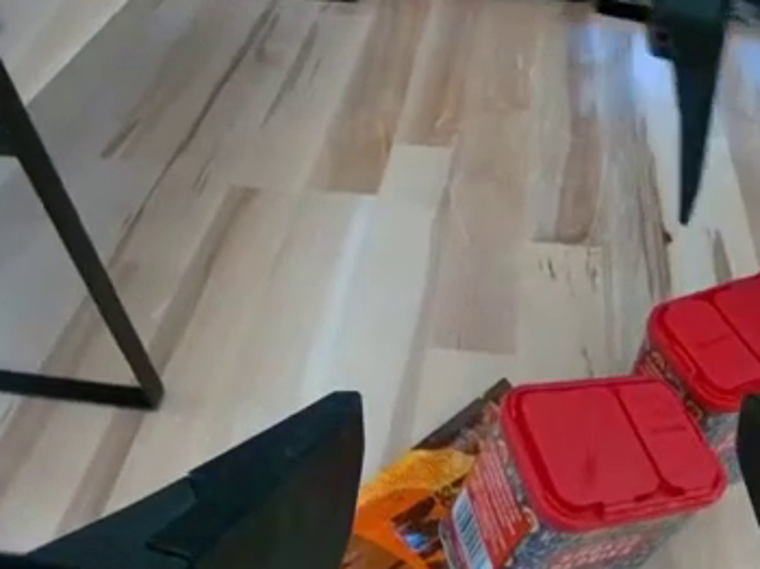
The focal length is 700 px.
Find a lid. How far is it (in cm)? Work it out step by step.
Pixel: (615, 459)
Endpoints: (599, 380), (627, 520)
Size in pixels = √((627 − 599)² + (520 − 380)²) = 143 px
Real size ≈ 4.4 cm
Distance = focal length × real size / size in pixels = 700 × 4.4 / 143 = 21.5 cm
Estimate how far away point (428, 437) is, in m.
0.306
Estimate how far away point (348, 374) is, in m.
0.330
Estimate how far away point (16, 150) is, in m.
0.208
